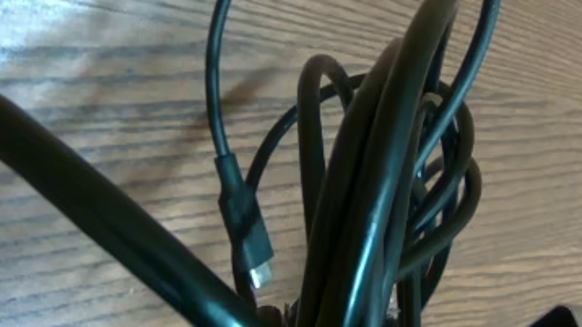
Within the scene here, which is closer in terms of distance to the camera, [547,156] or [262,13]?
[262,13]

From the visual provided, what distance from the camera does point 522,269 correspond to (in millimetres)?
402

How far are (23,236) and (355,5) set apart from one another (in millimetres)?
177

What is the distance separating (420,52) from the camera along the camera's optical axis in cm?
8.4

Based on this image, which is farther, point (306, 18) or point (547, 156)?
point (547, 156)

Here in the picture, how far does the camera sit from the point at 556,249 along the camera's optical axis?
0.43 meters

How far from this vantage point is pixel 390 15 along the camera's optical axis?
0.28 metres

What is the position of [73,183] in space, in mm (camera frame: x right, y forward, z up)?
(-25, 64, -2)

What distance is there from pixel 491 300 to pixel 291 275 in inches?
7.61

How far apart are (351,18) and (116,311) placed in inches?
6.73

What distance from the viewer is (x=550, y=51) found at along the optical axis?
373mm

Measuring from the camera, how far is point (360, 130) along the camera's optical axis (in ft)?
0.27

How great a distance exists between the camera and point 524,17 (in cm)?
34.6

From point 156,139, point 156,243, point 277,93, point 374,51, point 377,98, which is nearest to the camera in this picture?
point 156,243

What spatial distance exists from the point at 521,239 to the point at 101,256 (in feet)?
1.02

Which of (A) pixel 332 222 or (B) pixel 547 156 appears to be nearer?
(A) pixel 332 222

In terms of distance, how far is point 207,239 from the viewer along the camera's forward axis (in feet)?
0.78

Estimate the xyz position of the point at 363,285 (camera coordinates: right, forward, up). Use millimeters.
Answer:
(10, 74, -17)

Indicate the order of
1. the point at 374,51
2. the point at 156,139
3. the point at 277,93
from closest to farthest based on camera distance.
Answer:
the point at 156,139
the point at 277,93
the point at 374,51

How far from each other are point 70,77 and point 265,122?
8.4cm

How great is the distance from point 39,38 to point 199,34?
0.06 meters

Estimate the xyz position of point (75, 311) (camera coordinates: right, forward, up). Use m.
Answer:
(-0.082, 0.210, -0.056)

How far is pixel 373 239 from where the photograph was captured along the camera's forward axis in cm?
7.5
